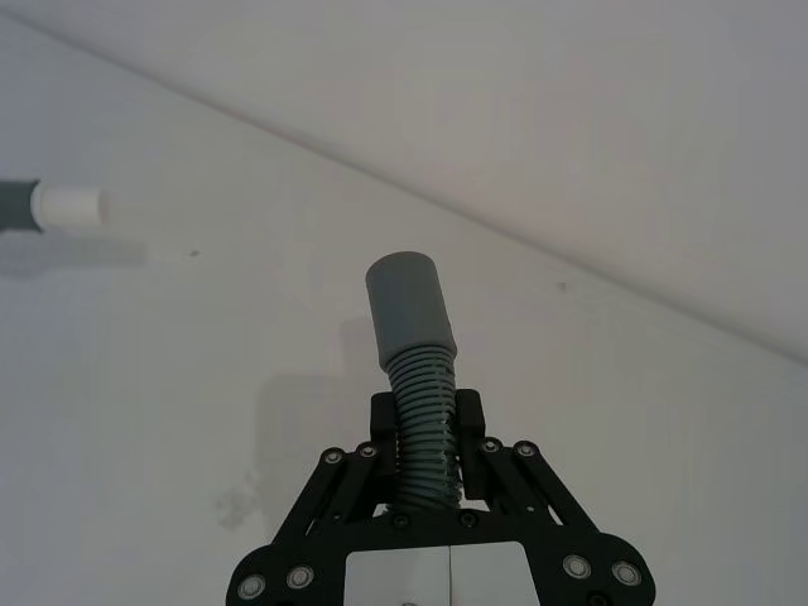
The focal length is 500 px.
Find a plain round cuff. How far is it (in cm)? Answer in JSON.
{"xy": [408, 304], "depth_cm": 16.8}
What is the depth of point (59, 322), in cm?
26.7
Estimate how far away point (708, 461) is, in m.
0.291
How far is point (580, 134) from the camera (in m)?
0.347
